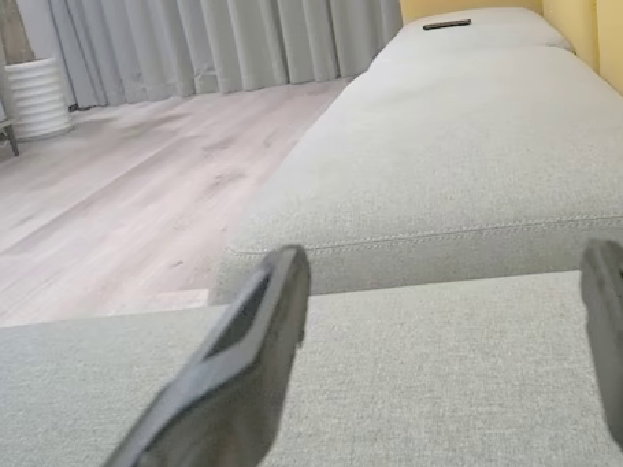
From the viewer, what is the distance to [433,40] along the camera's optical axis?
181.1 cm

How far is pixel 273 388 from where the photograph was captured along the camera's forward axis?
89 mm

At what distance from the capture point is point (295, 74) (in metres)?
3.926

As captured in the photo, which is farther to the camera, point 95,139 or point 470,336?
point 95,139

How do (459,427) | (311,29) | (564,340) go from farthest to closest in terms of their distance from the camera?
(311,29) → (564,340) → (459,427)

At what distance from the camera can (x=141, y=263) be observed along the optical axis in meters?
1.685

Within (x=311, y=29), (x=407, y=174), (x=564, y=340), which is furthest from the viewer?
(x=311, y=29)

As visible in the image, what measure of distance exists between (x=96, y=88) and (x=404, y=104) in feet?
11.525

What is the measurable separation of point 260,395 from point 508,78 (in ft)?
3.750

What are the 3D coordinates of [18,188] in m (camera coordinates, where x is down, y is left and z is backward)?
(-0.167, 1.044, -2.667)

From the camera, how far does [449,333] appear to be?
0.390 meters

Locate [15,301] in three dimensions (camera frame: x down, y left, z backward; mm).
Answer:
(149, 639, -1627)

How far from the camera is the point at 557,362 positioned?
0.337 metres

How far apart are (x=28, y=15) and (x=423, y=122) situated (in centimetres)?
350.9

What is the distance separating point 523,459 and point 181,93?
404.7 centimetres

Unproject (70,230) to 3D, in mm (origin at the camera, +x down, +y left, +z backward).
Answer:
(-10, 664, -2050)

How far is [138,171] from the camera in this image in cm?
255.3

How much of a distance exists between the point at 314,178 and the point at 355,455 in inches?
21.11

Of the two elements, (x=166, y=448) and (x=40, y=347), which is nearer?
(x=166, y=448)

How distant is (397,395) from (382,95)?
909mm

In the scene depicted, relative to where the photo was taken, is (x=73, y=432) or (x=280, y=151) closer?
(x=73, y=432)

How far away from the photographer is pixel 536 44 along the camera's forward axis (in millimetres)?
1574

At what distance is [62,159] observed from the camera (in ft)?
9.939
